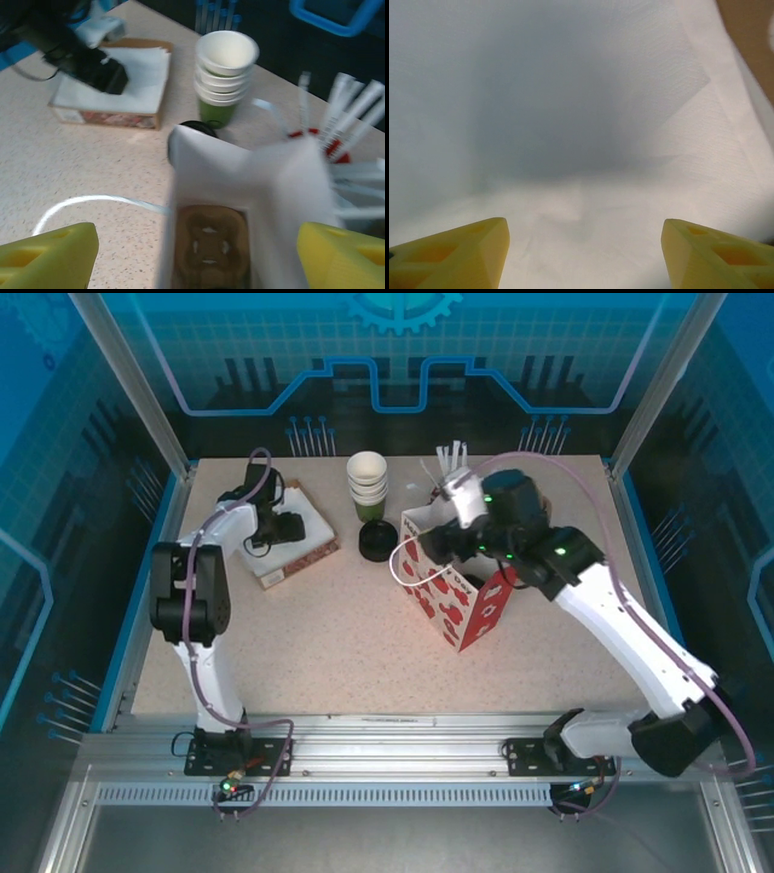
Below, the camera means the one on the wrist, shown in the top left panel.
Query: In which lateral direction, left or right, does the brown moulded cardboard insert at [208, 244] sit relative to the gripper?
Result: Right.
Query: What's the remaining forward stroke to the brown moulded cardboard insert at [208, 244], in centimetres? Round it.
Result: 20 centimetres.
